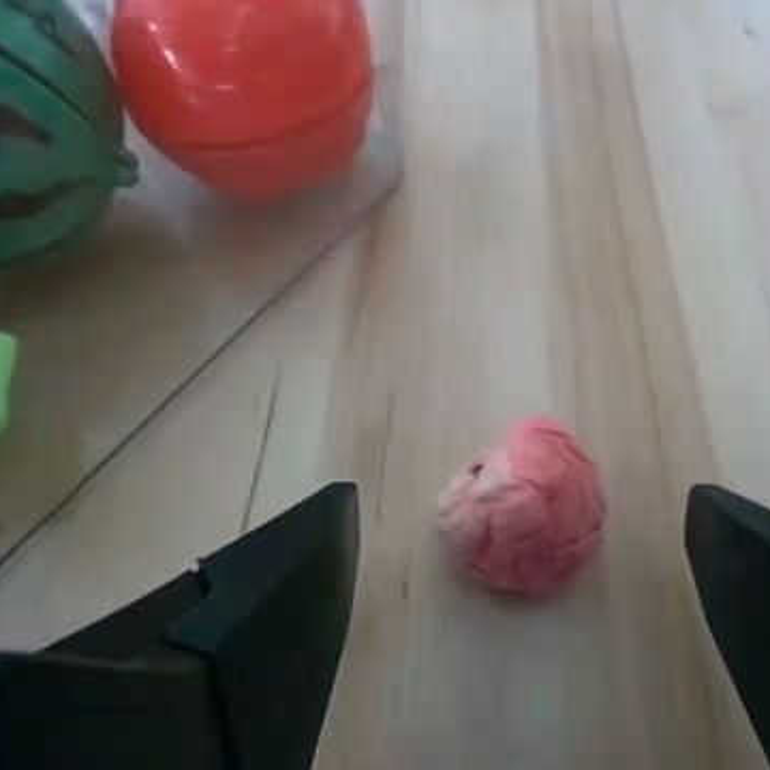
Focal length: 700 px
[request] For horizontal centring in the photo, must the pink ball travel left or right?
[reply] left
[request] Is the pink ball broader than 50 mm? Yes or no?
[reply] No.
